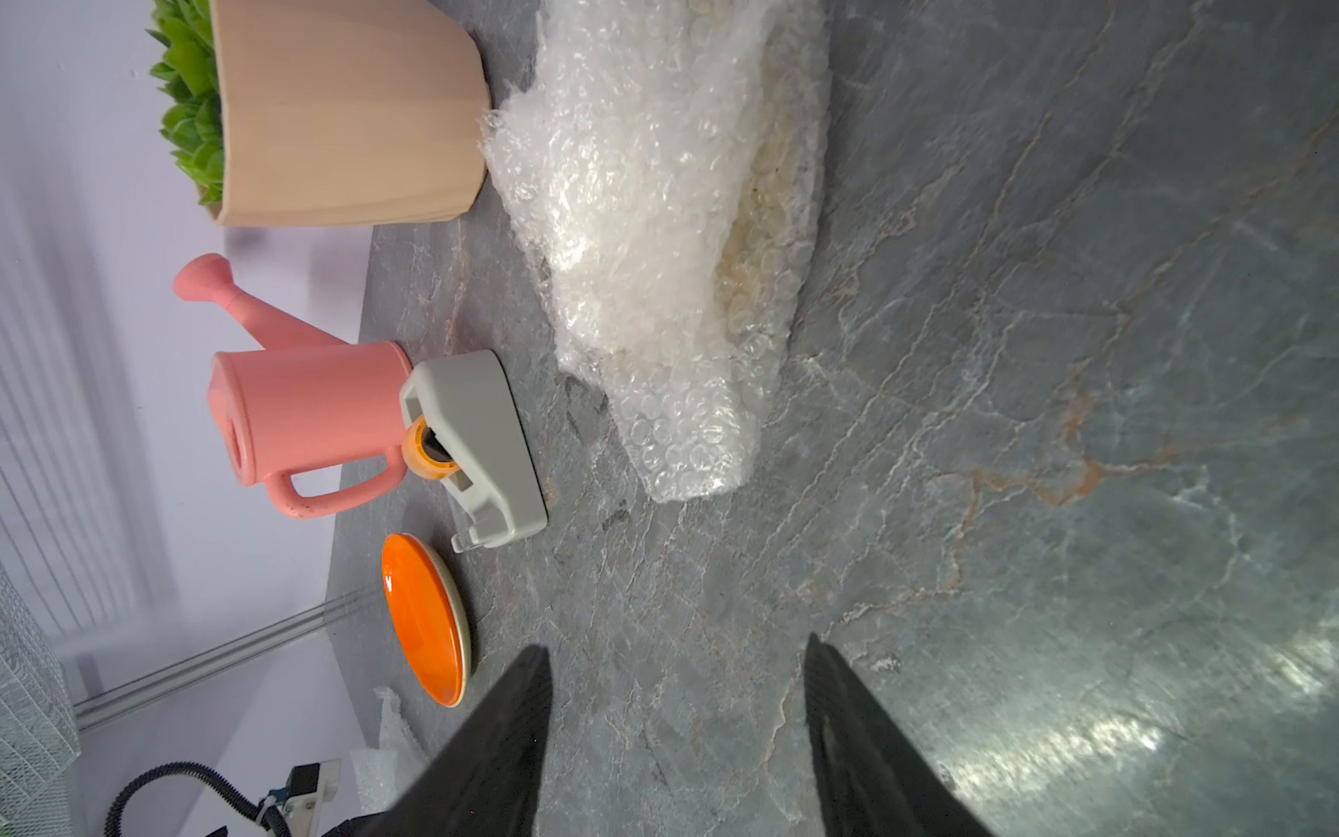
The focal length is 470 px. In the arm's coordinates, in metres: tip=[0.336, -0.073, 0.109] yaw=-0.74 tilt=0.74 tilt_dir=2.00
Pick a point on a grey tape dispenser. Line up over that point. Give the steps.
Grey tape dispenser: at (479, 441)
Spot straight below the gripper: (847, 520)
Gap right in the picture ≈ -0.209 m
Gap up in the picture ≈ -0.004 m
Picture right, in the arm's axes = (cos(yaw), sin(yaw)) = (cos(-0.74), sin(-0.74)) = (0.738, -0.674)
Picture up, in the arm's axes = (-sin(yaw), cos(yaw)) = (0.674, 0.738)
Move = gap right * picture right + gap up * picture up = -0.209 * (0.738, -0.674) + (-0.004) * (0.674, 0.738) = (-0.157, 0.138) m
Target = tip + move = (0.336, -0.073) + (-0.157, 0.138) = (0.179, 0.065) m
Distance to move = sqrt((-0.157)^2 + 0.138^2) = 0.209 m
Already lined up (within 0.02 m)? 0.209 >= 0.02, so no
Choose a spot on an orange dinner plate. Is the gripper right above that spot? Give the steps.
Orange dinner plate: at (427, 626)
Spot straight below the gripper: (847, 520)
Gap right in the picture ≈ -0.374 m
Gap up in the picture ≈ -0.205 m
Picture right, in the arm's axes = (cos(yaw), sin(yaw)) = (cos(-0.74), sin(-0.74)) = (0.738, -0.674)
Picture up, in the arm's axes = (-sin(yaw), cos(yaw)) = (0.674, 0.738)
Move = gap right * picture right + gap up * picture up = -0.374 * (0.738, -0.674) + (-0.205) * (0.674, 0.738) = (-0.414, 0.101) m
Target = tip + move = (0.336, -0.073) + (-0.414, 0.101) = (-0.078, 0.028) m
Distance to move = sqrt((-0.414)^2 + 0.101^2) = 0.426 m
Lined up (within 0.02 m)? 0.426 >= 0.02, so no
